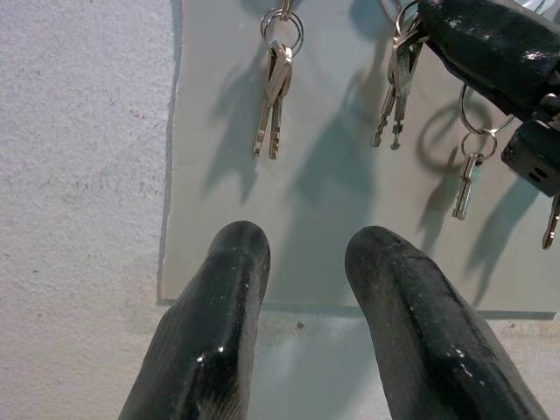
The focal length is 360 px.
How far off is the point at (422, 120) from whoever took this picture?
Around 20.2 cm.
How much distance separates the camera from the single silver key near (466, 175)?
Around 21.7 cm.
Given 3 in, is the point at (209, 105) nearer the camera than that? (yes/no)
No.
